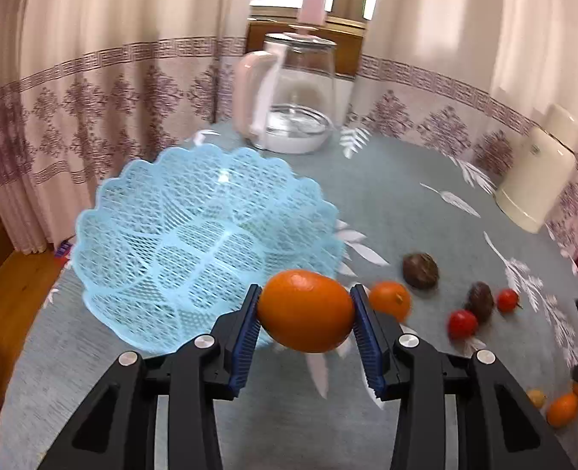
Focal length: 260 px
The point at x=374, y=206 lies at roughly 0.324 meters from the camera.
The blue basket at x=170, y=220 lies at roughly 0.249 meters from the camera.
The big orange at x=306, y=310 lies at roughly 0.097 meters from the camera.
The point at x=419, y=182 lies at roughly 0.388 meters from the camera.
The point at x=130, y=119 lies at roughly 0.551 meters from the camera.
The point at x=434, y=225 lies at roughly 0.311 meters from the camera.
